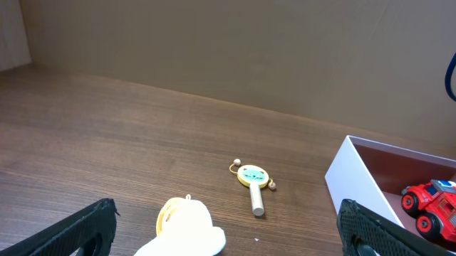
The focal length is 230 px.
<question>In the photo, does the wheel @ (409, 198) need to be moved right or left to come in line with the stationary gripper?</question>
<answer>Left</answer>
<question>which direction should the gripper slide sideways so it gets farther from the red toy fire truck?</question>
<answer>Left</answer>
